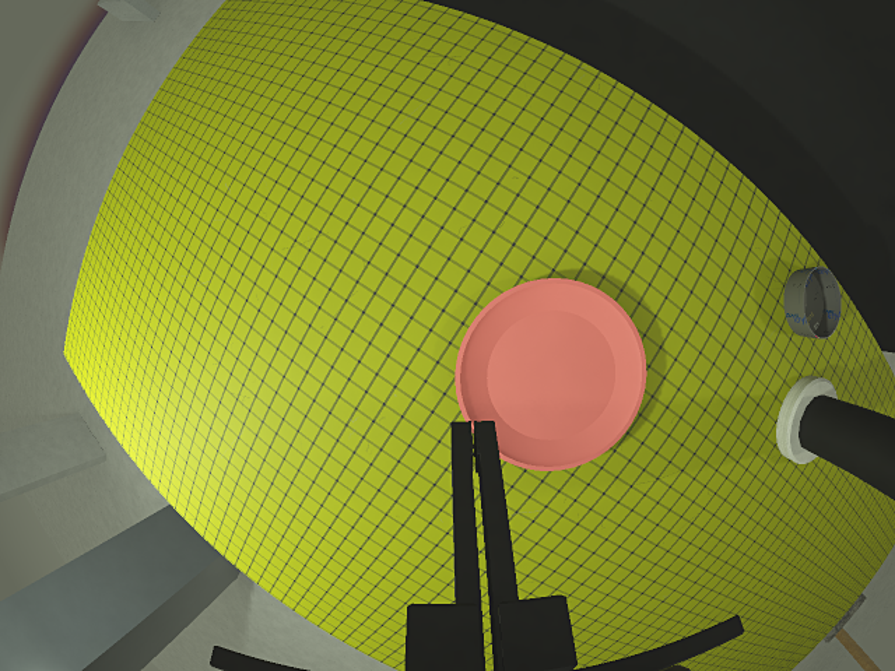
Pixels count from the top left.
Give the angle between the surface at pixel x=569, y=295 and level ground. ~22 degrees.
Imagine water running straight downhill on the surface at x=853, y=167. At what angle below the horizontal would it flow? ~90 degrees.
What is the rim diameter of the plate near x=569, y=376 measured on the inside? ~0.14 metres.
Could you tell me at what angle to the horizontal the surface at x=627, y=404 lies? ~23 degrees.
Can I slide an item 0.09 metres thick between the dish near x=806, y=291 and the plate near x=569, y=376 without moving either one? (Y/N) Y.
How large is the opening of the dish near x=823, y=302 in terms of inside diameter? ~0.07 metres.
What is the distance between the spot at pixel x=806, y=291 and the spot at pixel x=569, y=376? ~0.27 metres.
